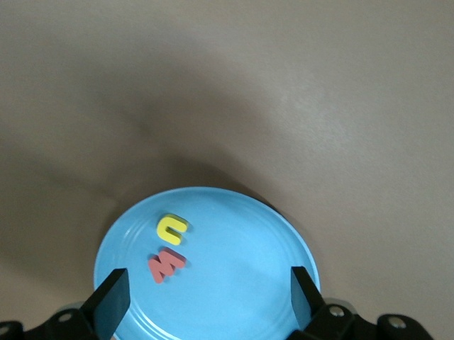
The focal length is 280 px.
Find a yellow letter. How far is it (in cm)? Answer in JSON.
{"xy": [172, 229], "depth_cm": 24.5}
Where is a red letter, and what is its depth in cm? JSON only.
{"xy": [166, 265], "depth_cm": 24.8}
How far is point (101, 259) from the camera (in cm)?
23.8
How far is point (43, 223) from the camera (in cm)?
25.8
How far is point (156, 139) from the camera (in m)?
0.23
